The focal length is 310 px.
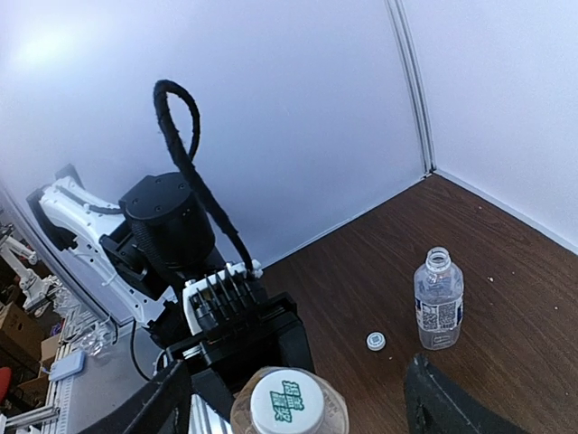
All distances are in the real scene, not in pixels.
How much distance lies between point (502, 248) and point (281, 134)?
0.529 meters

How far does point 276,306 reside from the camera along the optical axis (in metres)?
0.206

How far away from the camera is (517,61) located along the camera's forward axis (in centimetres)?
40.7

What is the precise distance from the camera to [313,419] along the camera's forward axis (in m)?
0.096

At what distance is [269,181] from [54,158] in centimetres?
48.9

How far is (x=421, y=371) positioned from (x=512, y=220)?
0.647 metres

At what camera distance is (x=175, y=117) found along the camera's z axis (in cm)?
56.5

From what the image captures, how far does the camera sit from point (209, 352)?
7.06 inches

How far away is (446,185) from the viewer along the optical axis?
730 millimetres

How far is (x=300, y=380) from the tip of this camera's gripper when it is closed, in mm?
18

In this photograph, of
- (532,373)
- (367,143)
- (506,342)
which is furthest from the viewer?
(367,143)

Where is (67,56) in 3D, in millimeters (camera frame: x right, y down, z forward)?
(-439, -308, 427)

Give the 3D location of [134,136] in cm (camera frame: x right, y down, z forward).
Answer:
(-32.1, -15.9, 54.9)

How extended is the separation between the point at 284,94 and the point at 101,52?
0.393m

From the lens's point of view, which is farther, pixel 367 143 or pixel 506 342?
pixel 367 143

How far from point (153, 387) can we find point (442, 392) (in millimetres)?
79

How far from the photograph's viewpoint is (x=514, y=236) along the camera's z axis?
52.0 cm

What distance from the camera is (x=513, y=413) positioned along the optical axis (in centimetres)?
28.5

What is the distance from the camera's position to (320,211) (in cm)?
78.1

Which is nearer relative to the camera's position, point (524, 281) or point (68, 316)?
point (524, 281)

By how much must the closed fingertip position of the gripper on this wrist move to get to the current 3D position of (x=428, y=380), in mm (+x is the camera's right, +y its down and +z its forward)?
(38, -6, -18)

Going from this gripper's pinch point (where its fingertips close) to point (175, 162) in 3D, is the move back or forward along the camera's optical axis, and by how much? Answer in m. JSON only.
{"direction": "forward", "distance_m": 0.030}

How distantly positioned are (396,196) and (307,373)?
718mm

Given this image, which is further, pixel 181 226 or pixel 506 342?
pixel 506 342

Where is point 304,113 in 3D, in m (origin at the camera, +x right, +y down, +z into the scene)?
(0.026, -0.227, 0.661)

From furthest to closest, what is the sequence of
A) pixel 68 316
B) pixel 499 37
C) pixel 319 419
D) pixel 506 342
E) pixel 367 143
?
1. pixel 68 316
2. pixel 367 143
3. pixel 499 37
4. pixel 506 342
5. pixel 319 419

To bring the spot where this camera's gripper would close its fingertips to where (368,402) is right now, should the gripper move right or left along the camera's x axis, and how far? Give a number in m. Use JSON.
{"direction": "right", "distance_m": 0.112}
